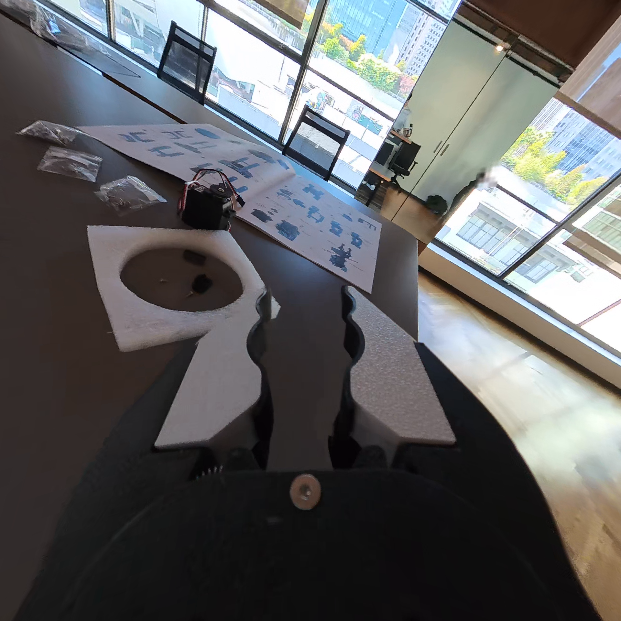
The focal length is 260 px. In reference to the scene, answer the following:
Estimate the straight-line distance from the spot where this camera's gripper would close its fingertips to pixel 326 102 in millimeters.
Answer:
3681

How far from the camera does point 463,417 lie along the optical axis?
0.223ft

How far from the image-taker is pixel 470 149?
7.520 feet

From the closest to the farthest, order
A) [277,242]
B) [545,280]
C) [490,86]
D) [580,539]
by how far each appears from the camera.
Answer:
[277,242] → [580,539] → [490,86] → [545,280]

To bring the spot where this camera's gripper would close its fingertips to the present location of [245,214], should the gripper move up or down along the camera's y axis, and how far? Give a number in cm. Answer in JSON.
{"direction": "up", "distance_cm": 11.1}

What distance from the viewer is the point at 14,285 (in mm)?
161

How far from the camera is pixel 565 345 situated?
10.864 ft

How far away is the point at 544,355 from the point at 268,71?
476.6 centimetres

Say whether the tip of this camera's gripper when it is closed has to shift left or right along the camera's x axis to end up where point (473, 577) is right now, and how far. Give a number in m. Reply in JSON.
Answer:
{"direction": "right", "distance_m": 0.027}

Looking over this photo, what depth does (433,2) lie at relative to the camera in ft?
7.61

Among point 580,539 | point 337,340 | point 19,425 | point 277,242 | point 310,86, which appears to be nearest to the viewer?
point 19,425

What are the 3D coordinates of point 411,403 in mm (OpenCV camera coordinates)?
(28, 26, 72)

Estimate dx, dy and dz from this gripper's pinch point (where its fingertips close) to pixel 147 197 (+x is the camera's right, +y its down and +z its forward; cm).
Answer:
(-16.7, -10.4, 11.6)

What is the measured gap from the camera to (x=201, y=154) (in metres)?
0.40

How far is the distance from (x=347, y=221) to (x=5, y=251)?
0.43 meters

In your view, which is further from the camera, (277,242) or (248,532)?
(277,242)

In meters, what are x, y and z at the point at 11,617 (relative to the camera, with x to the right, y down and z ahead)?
(-0.101, 0.104, 0.088)

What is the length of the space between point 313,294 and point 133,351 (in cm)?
17.5

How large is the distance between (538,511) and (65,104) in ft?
1.84

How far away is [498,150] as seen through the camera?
2249mm

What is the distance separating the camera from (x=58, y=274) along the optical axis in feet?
0.58

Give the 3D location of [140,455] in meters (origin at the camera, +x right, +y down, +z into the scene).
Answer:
(-0.039, 0.033, 0.060)

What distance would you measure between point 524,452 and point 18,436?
2623 millimetres

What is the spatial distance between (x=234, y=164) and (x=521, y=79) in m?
2.77

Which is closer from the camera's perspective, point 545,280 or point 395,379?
point 395,379

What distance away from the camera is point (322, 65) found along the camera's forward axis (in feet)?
9.19

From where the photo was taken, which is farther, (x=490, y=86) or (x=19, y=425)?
(x=490, y=86)
